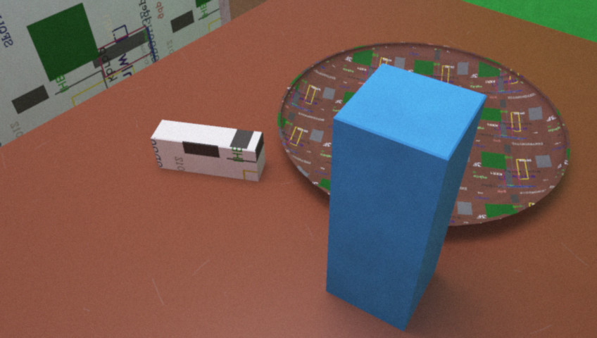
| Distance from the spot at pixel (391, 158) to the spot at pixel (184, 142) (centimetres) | 19.6 cm |
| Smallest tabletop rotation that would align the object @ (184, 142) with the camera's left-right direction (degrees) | 12 deg |
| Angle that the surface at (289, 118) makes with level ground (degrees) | 24 deg |
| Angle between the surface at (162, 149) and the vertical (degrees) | 0 deg |
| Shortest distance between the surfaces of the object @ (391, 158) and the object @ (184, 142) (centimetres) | 9.0 cm |
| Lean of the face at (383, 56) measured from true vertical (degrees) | 70 deg |
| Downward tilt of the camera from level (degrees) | 44 deg |
